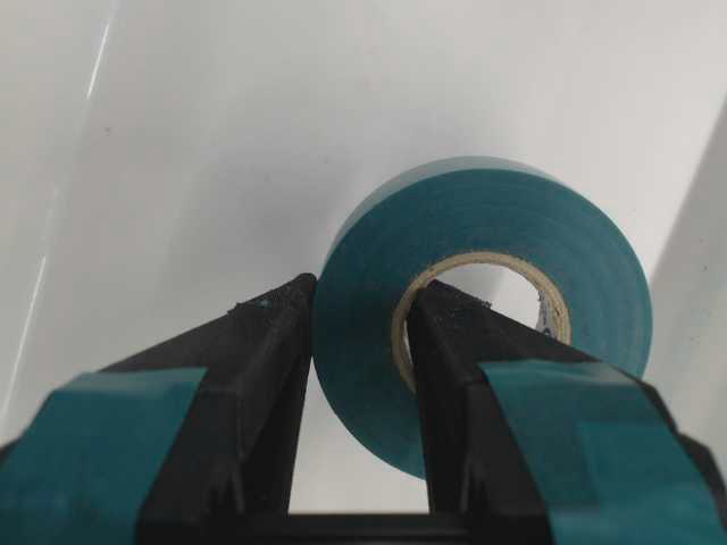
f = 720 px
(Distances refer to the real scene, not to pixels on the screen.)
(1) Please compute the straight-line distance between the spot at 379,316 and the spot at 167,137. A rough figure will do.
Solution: 9 centimetres
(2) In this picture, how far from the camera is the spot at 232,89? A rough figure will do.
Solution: 19 centimetres
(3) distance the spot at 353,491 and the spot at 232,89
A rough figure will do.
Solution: 12 centimetres
